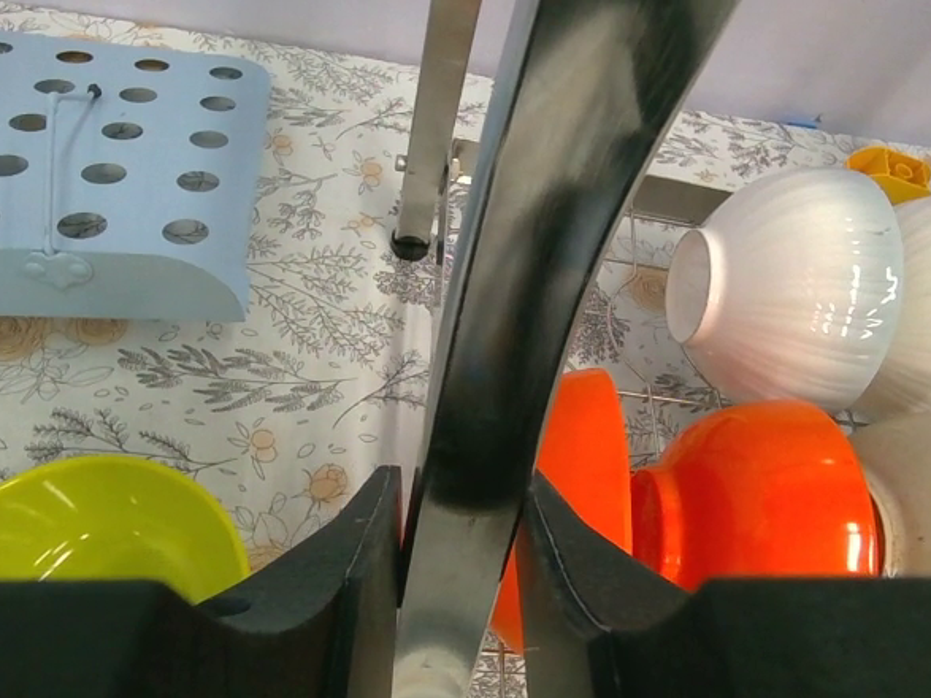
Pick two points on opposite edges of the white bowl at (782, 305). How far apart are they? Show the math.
Actual span ~ 9.5 cm
Edge pixels: (668, 283), (898, 292)
Span in the image = sqrt((898 - 668)**2 + (292 - 283)**2) = 230 px
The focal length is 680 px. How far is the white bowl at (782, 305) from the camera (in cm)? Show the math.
Distance from the camera = focal length * actual span / span in the image = 680 * 9.5 / 230 = 28.1 cm
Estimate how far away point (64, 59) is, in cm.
40.5
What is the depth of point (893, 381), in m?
0.30
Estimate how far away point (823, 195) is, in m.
0.28
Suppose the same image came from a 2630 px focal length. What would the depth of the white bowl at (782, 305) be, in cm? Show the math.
Distance from the camera = focal length * actual span / span in the image = 2630 * 9.5 / 230 = 108.6 cm
